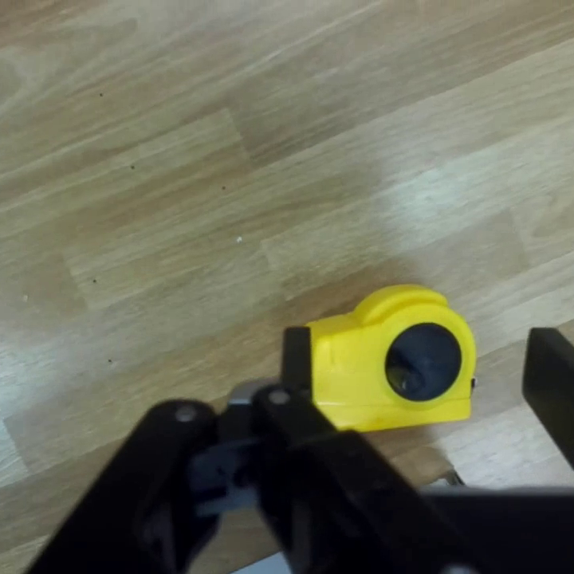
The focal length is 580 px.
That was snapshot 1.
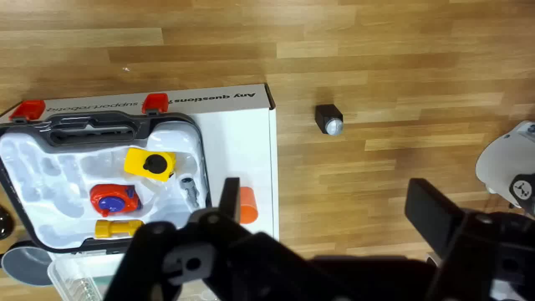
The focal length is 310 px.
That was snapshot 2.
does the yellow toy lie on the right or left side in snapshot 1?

right

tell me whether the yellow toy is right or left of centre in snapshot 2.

left

